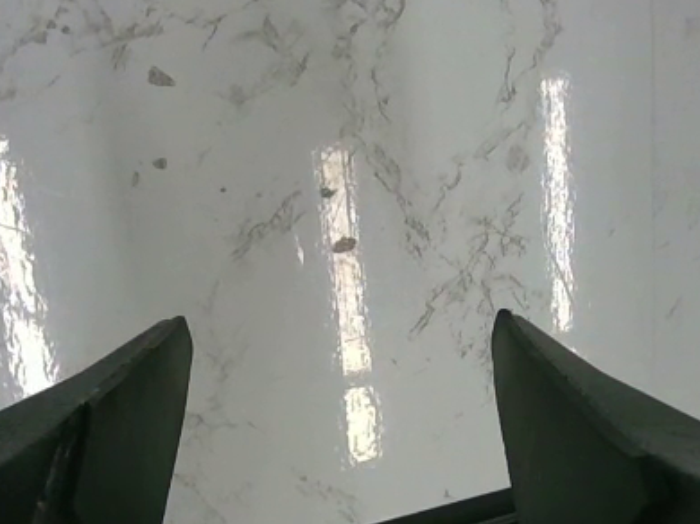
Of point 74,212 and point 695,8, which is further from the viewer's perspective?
point 695,8

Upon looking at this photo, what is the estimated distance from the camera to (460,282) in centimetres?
33.4

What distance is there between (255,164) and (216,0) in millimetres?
67

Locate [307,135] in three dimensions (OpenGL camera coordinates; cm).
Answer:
(-1.8, 5.4, -29.8)

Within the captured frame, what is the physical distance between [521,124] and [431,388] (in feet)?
0.433

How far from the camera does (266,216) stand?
0.981ft

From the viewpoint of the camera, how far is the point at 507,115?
32.6 centimetres

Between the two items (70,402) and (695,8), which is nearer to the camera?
(70,402)

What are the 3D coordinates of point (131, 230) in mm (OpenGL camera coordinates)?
(-88, 13, -283)

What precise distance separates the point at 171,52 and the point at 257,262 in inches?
3.63

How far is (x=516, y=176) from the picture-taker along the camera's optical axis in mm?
333

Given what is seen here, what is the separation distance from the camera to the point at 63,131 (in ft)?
0.879

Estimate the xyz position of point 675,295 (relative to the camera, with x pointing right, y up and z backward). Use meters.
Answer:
(0.174, -0.018, -0.377)

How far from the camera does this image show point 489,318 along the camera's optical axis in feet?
1.124

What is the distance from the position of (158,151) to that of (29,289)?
0.243 feet

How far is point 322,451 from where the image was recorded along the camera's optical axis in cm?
32.7

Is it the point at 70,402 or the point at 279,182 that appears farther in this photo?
the point at 279,182

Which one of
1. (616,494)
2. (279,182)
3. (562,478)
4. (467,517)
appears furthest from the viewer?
(467,517)

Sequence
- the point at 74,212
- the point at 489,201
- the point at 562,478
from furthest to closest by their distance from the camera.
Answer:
the point at 489,201 > the point at 74,212 > the point at 562,478

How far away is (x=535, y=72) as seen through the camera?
12.88 inches

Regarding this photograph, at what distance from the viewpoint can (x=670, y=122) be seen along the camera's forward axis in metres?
0.356

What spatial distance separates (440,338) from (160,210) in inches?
5.60

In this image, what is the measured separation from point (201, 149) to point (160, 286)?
0.192ft
